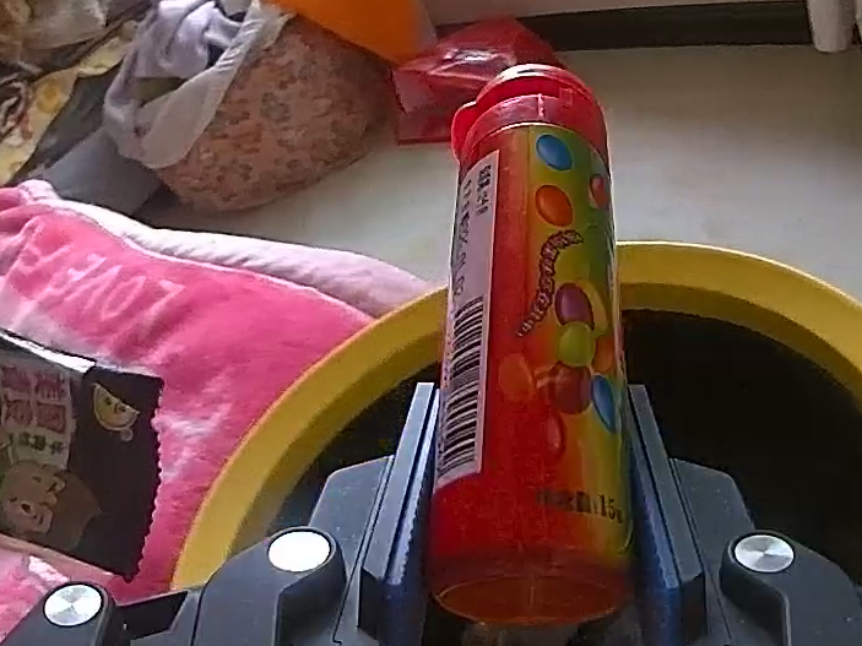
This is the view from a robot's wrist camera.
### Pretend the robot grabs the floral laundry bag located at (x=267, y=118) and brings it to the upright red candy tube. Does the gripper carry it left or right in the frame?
right

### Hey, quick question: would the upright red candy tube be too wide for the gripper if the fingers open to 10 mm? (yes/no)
yes

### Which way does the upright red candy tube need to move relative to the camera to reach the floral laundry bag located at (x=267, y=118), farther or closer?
farther

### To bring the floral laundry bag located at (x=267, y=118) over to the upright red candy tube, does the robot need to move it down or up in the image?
down

